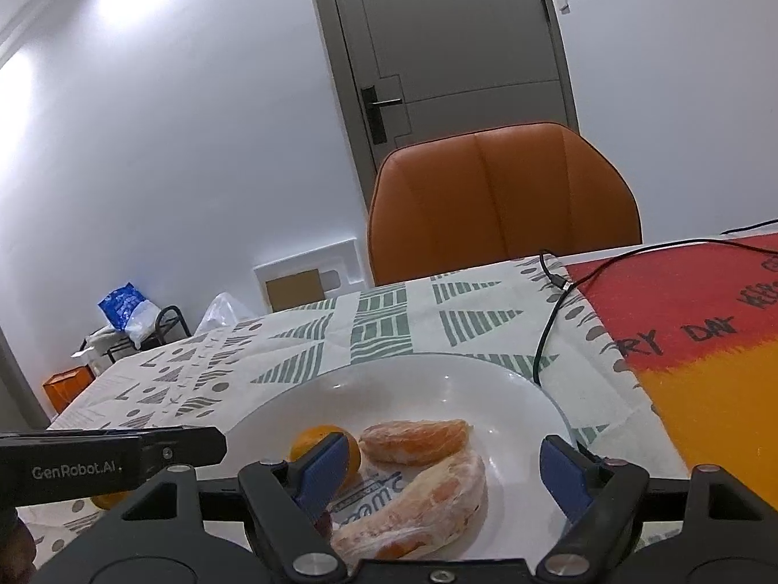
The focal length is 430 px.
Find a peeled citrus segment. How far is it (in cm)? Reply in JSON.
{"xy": [402, 442], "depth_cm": 22.7}
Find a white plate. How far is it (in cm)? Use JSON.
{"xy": [508, 411], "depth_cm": 22.7}
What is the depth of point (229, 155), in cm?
148.8
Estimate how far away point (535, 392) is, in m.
0.220
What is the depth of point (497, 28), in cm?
132.8
